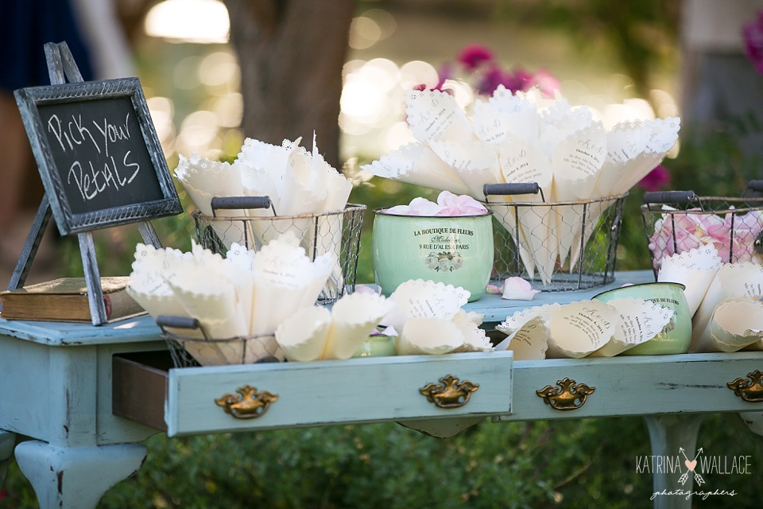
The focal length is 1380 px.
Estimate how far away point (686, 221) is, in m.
1.972
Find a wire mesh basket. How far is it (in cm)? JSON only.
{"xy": [275, 225], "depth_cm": 179.5}
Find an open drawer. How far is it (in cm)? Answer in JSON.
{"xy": [309, 393], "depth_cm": 156.5}
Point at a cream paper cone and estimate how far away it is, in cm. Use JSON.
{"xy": [530, 235], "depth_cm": 194.8}
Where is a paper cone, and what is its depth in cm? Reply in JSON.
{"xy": [418, 169], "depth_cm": 193.9}
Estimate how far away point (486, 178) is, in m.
1.920
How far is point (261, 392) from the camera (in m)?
1.549
